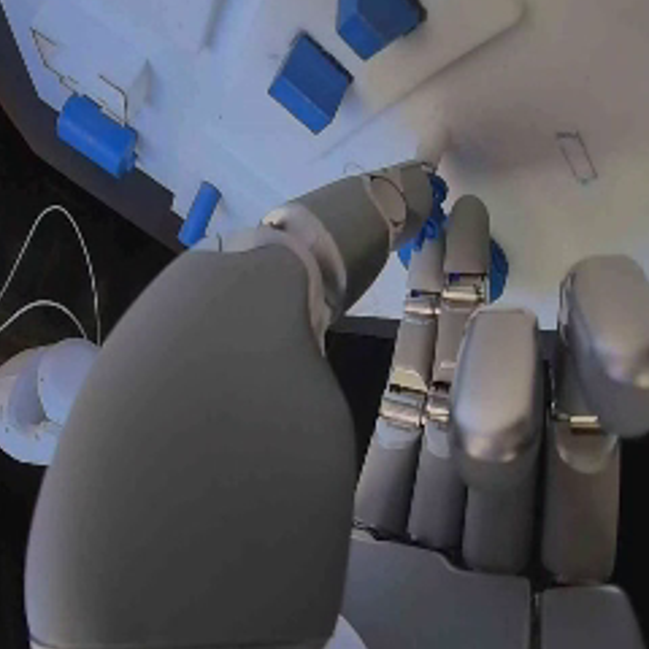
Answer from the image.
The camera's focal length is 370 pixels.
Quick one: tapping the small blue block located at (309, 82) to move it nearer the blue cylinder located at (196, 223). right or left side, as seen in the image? Right
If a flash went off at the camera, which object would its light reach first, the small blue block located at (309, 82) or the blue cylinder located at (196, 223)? The small blue block
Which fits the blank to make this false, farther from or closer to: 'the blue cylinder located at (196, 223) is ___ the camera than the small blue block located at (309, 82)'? Closer to
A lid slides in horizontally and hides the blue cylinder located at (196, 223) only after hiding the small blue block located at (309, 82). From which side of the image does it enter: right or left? Right
